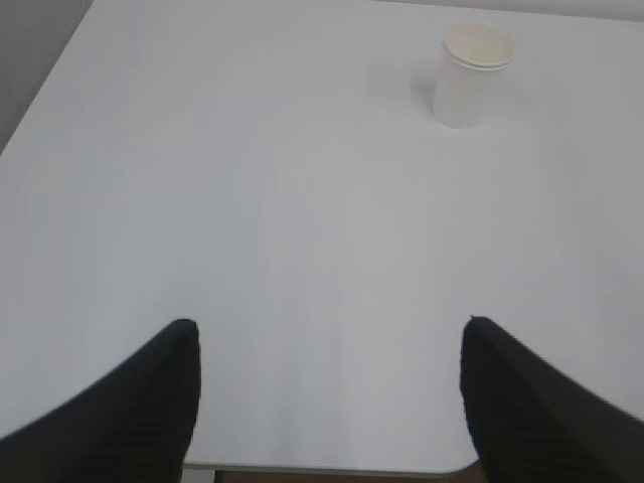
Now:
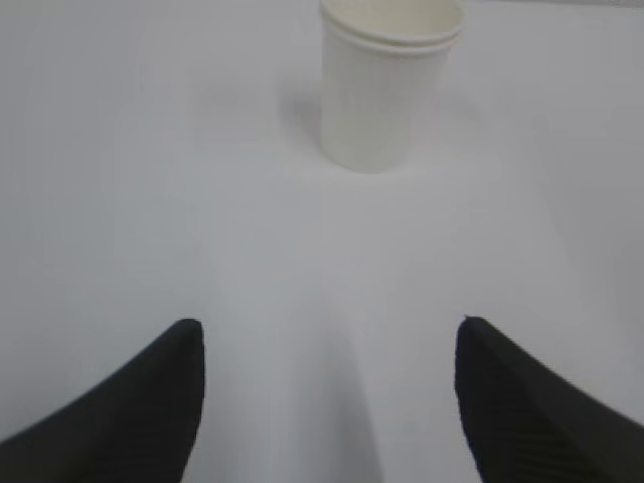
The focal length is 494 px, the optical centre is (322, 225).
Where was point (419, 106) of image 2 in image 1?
[486, 94]
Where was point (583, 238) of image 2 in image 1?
[565, 170]
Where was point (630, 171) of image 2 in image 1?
[610, 139]
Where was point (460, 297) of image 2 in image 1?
[492, 188]
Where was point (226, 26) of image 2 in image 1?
[381, 31]
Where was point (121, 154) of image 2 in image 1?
[332, 106]
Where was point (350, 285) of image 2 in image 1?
[440, 177]
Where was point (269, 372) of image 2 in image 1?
[402, 204]
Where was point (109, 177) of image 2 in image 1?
[328, 117]
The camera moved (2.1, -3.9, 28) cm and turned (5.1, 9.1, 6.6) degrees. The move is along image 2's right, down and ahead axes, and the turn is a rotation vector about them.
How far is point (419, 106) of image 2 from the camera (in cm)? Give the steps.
Match in image 1: (486, 94)
Lens distortion: small
Without the rotation = (486, 94) rotated by (-5.1, -9.1, -6.6) degrees = (388, 131)
Parallax in x = 388 − 419 = -31 px
Pixels from centre = 388 − 322 = 66 px
Depth = (focal length × move right − pixels from centre × move ahead) ÷ parallax = (494 × 2.1 − 66 × 28) ÷ (-31) = (1037.4 − 1848) ÷ (-31) = -810.6 ÷ (-31) = 26.1 cm
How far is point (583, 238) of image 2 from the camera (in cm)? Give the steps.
Match in image 1: (565, 170)
Lens distortion: small
Without the rotation = (565, 170) rotated by (-5.1, -9.1, -6.6) degrees = (468, 195)
Parallax in x = 468 − 583 = -115 px
Pixels from centre = 468 − 322 = 146 px
Depth = (focal length × move right − pixels from centre × move ahead) ÷ parallax = (494 × 2.1 − 146 × 28) ÷ (-115) = (1037.4 − 4088) ÷ (-115) = -3050.6 ÷ (-115) = 26.5 cm
